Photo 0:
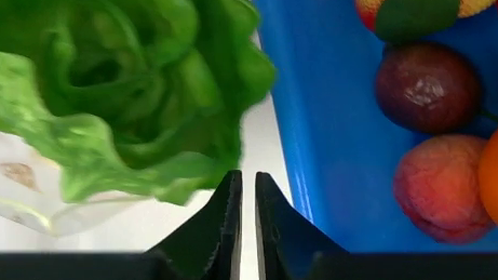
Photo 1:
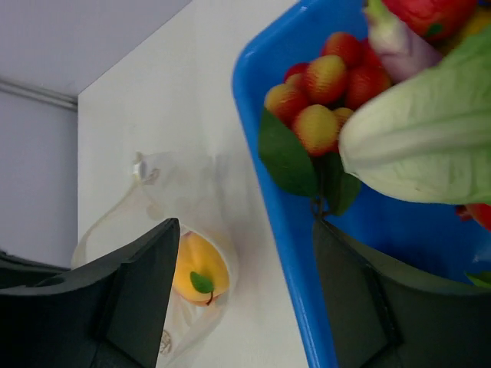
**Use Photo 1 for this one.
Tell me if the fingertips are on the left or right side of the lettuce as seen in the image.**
left

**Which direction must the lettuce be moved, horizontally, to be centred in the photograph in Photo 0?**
right

